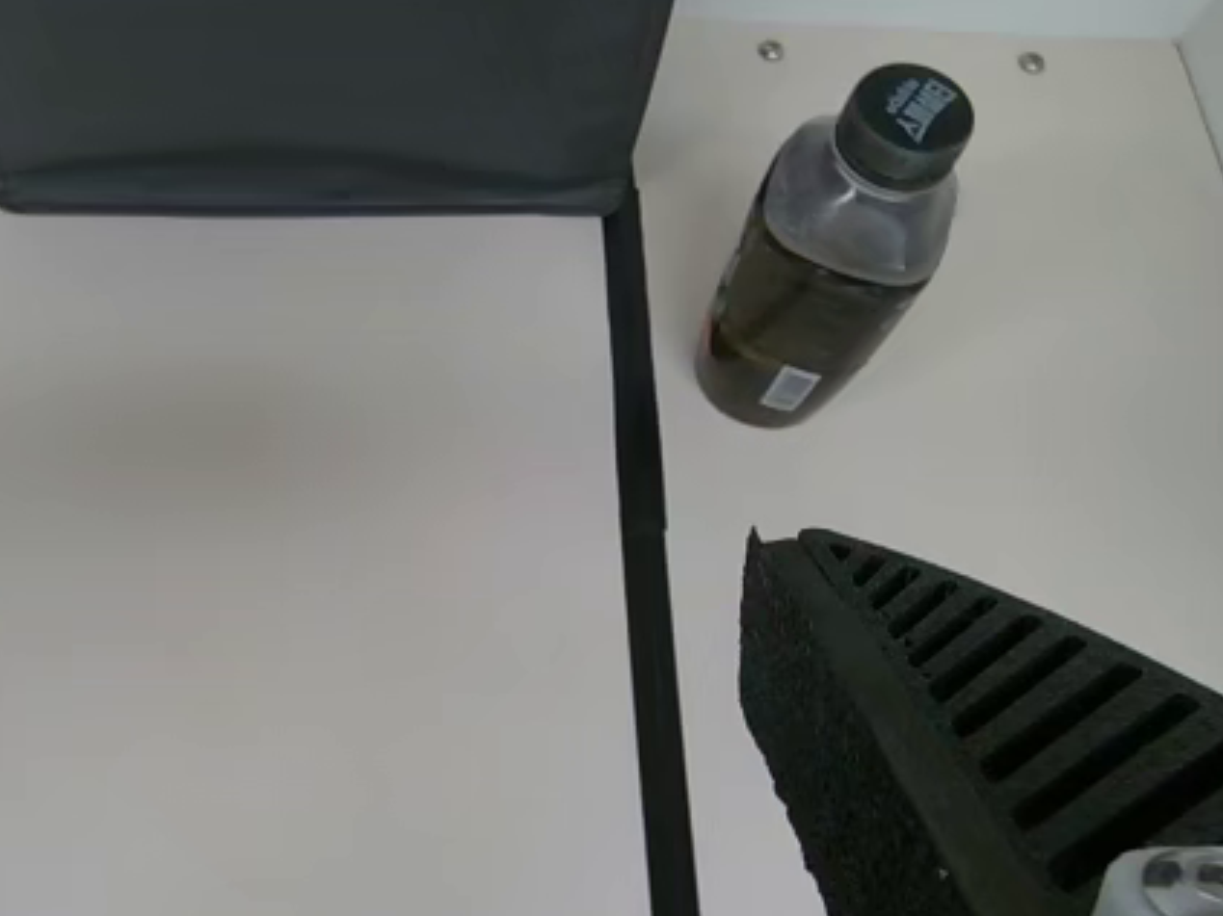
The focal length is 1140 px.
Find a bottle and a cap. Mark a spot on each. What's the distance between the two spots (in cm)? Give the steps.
Bottle: at (842, 241), depth ≈ 38.1 cm
Cap: at (909, 119), depth ≈ 35.5 cm
Gap across the image ≈ 3.5 cm
Depth gap = 38.1 - 35.5 = 2.6 cm
Straight-line distance = √(gap across the image² + depth gap²) = √(3.5² + 2.6²) = 4.4 cm
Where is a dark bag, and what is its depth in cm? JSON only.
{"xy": [189, 4], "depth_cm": 41.6}
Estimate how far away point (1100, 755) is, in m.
0.079
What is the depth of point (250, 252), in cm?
52.0
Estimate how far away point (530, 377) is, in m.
0.499
